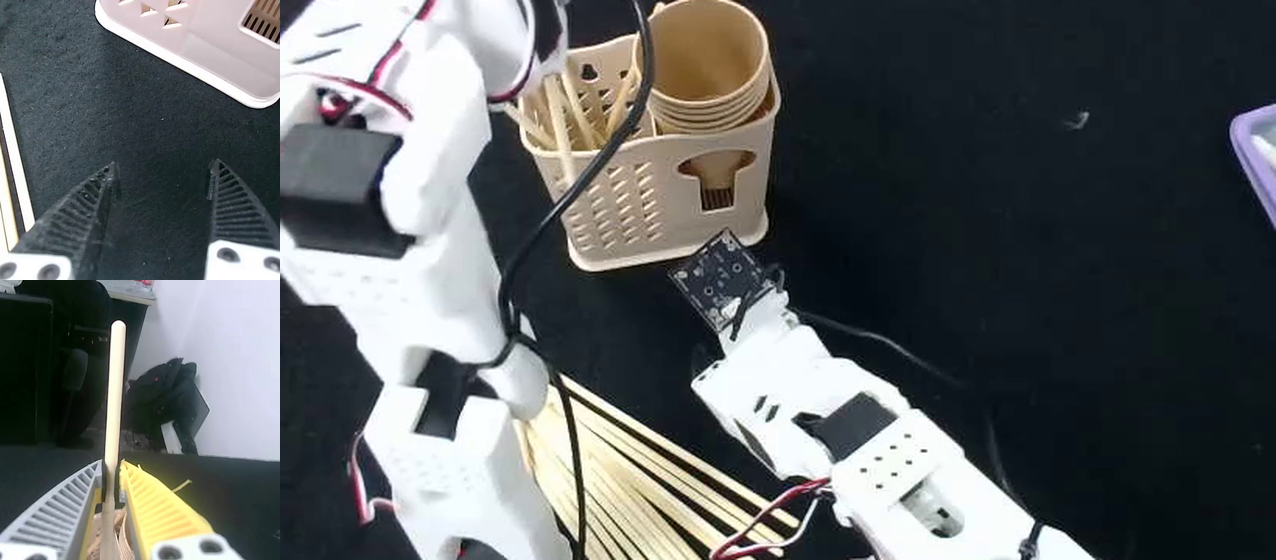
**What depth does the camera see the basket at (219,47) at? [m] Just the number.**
0.156

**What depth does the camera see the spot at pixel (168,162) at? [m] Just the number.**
0.171

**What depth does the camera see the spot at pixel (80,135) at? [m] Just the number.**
0.172

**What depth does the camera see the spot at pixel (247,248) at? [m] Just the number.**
0.081

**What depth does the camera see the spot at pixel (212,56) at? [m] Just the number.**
0.167

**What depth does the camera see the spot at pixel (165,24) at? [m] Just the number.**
0.170

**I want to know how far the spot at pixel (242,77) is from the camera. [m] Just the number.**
0.168

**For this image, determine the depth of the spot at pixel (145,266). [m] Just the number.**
0.155

